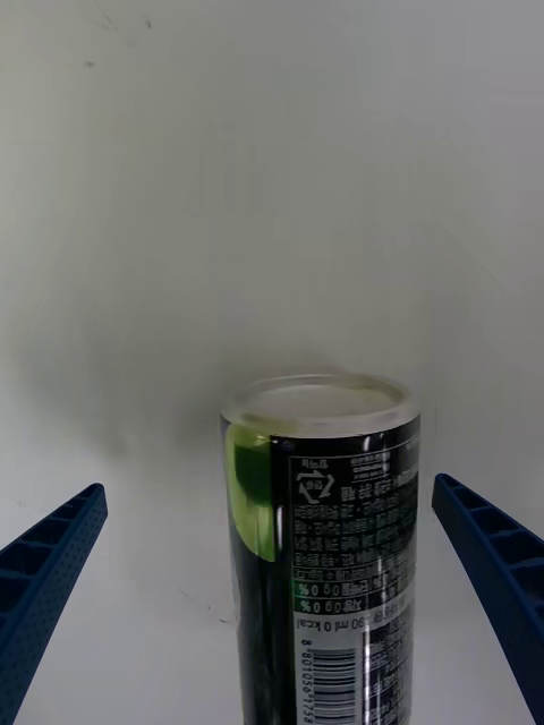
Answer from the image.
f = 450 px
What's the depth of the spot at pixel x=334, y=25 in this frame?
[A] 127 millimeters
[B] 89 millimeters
A
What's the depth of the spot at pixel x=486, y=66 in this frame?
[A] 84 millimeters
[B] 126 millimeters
B
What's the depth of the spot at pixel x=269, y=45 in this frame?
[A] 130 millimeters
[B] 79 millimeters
A
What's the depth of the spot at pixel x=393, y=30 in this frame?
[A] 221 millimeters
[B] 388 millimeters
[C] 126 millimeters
C
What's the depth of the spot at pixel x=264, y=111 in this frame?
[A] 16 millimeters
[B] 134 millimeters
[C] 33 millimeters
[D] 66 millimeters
B
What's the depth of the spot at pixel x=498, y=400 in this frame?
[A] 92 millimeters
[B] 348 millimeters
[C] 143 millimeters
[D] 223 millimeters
C
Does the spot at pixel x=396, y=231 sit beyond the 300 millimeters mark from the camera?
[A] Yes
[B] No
B
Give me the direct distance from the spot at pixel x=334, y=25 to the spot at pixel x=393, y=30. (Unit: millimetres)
17 millimeters
